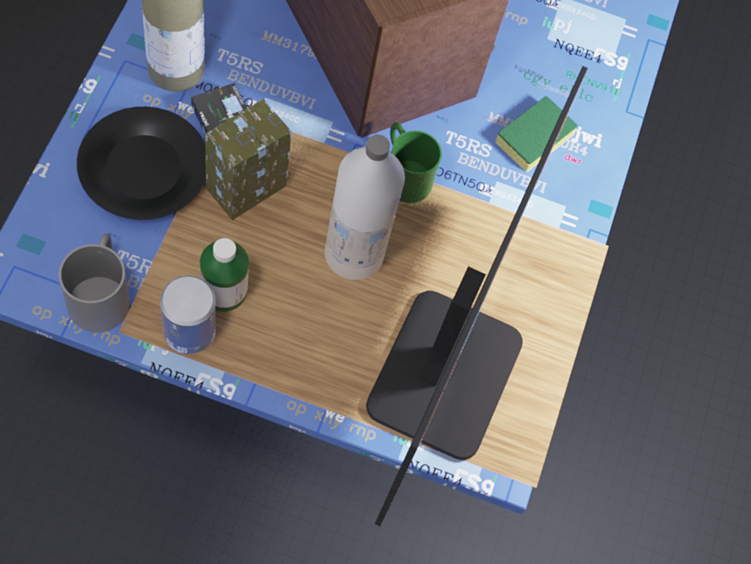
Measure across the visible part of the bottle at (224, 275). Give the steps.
Real size ≈ 6.5 cm
Edge pixels: (200, 275), (248, 275)
Size in the image = 248 - 200 = 48 px
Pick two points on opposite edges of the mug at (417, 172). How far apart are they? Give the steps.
Real size ≈ 10.9 cm
Edge pixels: (415, 130), (419, 201)
Size in the image = √((419 - 415)² + (201 - 130)²) = 71 px
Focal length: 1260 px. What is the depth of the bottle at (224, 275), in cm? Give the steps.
Distance from the camera = focal length · real size / size in the image = 1260 · 6.5 / 48 = 170.6 cm
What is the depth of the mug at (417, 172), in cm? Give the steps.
Distance from the camera = focal length · real size / size in the image = 1260 · 10.9 / 71 = 193.4 cm
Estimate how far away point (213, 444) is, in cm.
251.2
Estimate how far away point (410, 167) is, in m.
1.94
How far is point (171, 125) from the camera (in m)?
1.91
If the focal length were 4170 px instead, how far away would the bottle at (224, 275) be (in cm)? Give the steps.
Distance from the camera = focal length · real size / size in the image = 4170 · 6.5 / 48 = 564.7 cm
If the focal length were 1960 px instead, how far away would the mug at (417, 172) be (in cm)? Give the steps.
Distance from the camera = focal length · real size / size in the image = 1960 · 10.9 / 71 = 300.9 cm
